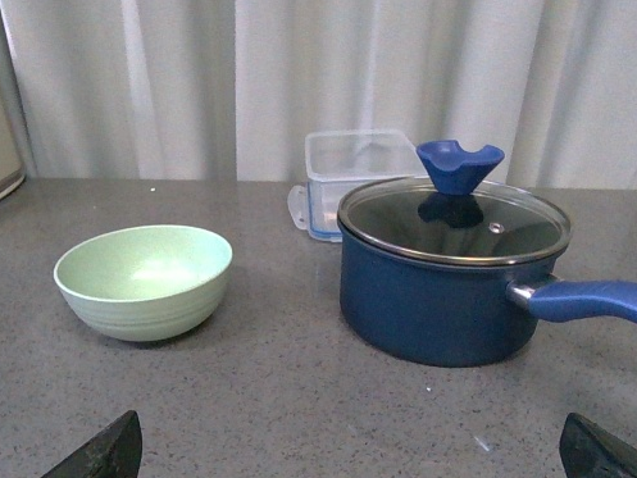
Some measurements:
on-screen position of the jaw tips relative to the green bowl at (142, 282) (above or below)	below
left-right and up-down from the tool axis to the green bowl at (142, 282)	left: 14.5 cm / down: 13.2 cm
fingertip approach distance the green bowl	32.2 cm
